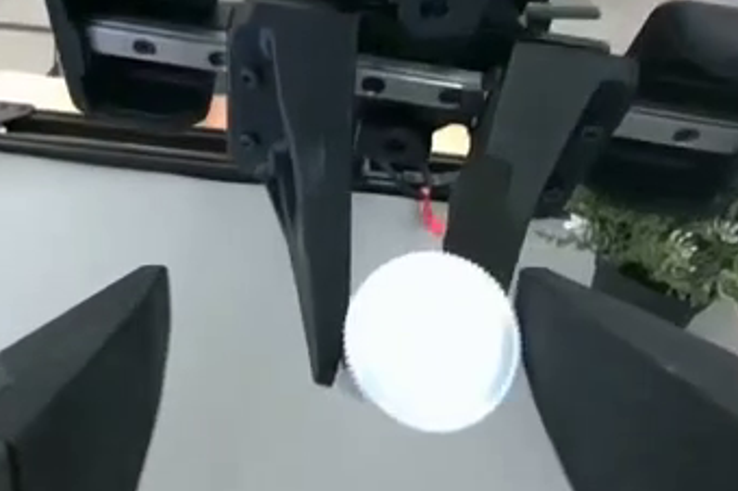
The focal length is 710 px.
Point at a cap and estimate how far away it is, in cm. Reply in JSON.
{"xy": [426, 344], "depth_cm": 10.4}
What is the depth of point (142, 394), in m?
0.091
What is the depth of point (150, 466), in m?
0.434
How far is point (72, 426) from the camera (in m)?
0.070
